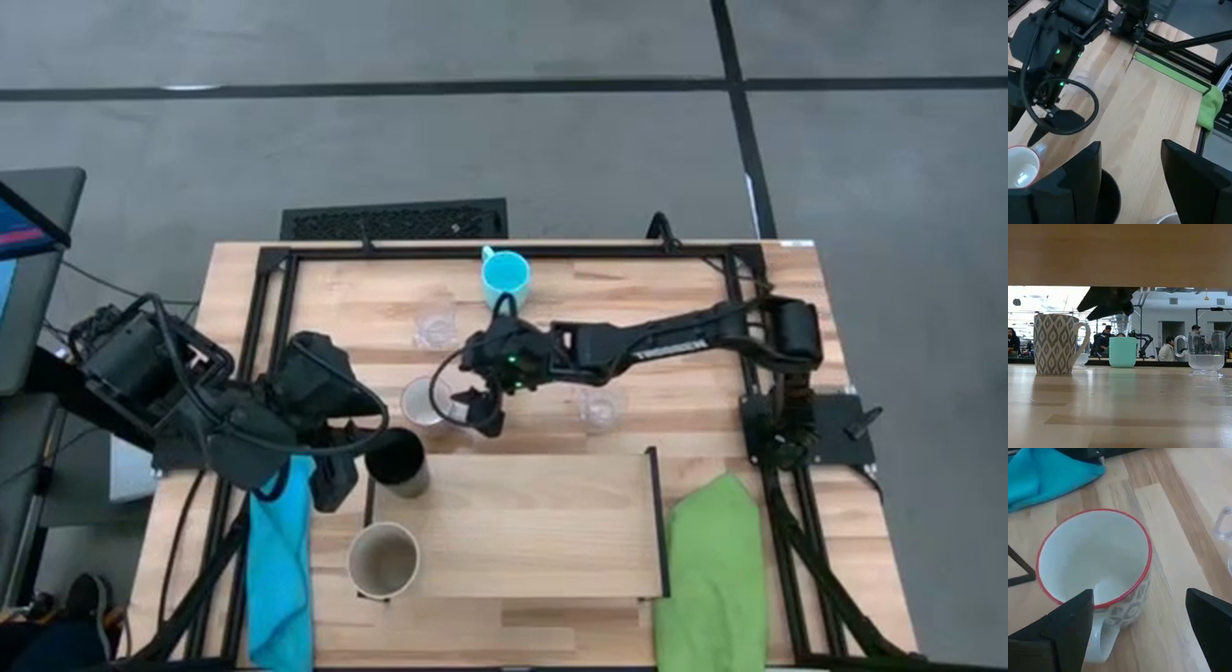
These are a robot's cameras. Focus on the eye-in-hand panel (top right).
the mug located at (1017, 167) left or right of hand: left
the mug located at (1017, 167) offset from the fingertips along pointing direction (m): 0.224
